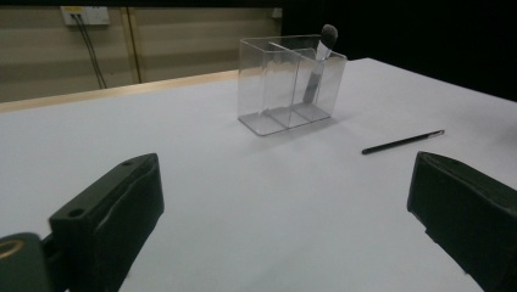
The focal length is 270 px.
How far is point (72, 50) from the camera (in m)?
1.165
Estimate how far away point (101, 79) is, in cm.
129.3
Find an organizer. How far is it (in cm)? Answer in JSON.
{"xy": [284, 101], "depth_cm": 30.7}
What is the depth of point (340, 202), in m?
0.235
